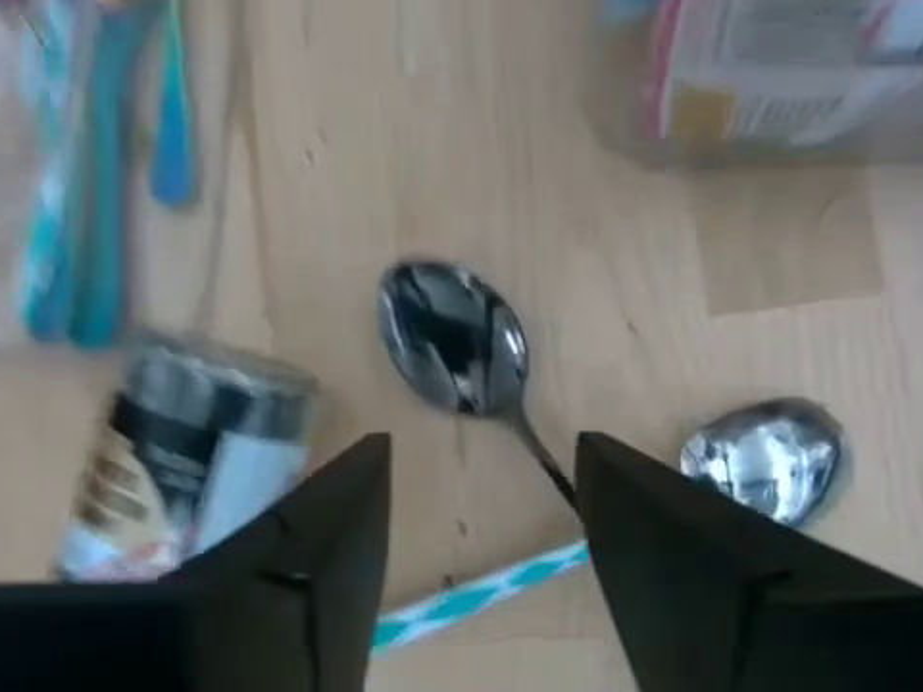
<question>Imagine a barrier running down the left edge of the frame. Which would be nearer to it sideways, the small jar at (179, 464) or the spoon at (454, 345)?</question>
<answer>the small jar</answer>
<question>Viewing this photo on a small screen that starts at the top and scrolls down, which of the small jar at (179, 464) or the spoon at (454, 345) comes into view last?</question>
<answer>the small jar</answer>
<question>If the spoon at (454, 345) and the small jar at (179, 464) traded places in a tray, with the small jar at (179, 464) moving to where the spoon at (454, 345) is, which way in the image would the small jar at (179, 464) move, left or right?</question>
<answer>right</answer>
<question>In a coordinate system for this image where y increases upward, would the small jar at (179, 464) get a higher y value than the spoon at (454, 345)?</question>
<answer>no</answer>
